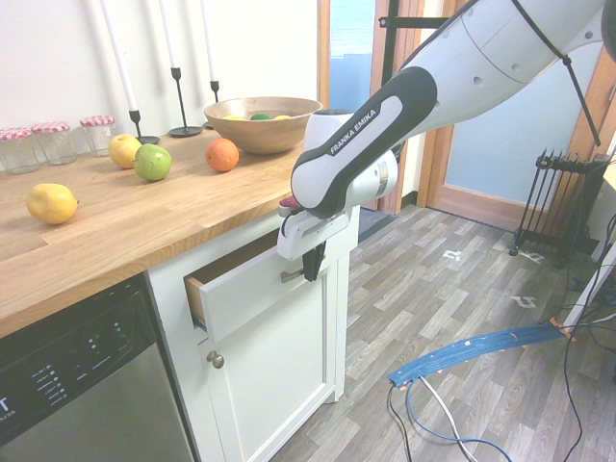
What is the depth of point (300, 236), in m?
0.666
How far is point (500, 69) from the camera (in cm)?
39.0
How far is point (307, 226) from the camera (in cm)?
67.1
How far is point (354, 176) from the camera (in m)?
0.488
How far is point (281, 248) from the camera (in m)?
0.669
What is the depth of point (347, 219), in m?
0.789
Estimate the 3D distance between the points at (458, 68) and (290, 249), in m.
0.381
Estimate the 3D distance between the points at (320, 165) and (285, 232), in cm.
17.4
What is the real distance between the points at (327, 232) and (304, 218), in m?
0.093
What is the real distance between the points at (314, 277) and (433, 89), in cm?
47.3
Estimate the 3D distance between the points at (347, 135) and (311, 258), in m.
0.325
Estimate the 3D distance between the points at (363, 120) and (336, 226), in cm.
32.6
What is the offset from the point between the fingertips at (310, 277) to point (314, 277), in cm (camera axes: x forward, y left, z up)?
-1.1, -0.8, 0.1
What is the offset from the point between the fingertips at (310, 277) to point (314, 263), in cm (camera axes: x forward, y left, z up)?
-3.7, -0.8, 3.4
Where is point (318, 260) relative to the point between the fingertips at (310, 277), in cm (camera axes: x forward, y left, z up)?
-2.8, -1.6, 3.9
